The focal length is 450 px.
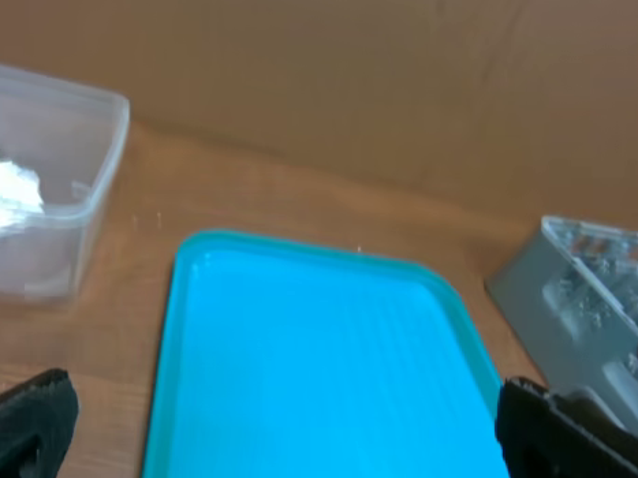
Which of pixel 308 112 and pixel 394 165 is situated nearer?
pixel 308 112

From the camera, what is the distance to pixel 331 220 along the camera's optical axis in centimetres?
55.5

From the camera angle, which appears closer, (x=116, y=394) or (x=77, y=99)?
(x=116, y=394)

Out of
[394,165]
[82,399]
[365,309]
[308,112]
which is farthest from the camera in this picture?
[394,165]

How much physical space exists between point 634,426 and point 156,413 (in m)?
0.397

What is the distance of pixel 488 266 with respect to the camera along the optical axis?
0.604 m

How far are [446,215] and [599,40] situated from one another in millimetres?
287

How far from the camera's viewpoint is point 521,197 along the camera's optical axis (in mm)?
731

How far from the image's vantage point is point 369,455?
1.085 ft

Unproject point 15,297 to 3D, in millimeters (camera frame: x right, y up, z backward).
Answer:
(-232, -45, -323)

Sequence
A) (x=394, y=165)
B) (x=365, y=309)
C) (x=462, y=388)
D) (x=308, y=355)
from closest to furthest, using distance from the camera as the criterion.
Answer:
1. (x=308, y=355)
2. (x=462, y=388)
3. (x=365, y=309)
4. (x=394, y=165)

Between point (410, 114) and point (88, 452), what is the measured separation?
531mm

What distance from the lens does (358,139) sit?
0.626 metres

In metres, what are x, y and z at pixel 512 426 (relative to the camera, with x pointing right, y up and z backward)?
(0.039, -0.038, -0.093)

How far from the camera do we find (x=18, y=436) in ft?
0.238

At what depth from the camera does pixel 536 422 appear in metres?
0.085

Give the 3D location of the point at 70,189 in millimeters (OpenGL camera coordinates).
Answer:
(-249, 50, -427)

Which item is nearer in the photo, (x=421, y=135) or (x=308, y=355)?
(x=308, y=355)

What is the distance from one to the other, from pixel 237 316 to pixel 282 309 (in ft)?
0.147

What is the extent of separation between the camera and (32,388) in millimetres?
77

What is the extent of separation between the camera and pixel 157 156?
20.82 inches

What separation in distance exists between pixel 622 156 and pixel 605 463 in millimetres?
777

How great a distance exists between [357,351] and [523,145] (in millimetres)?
443
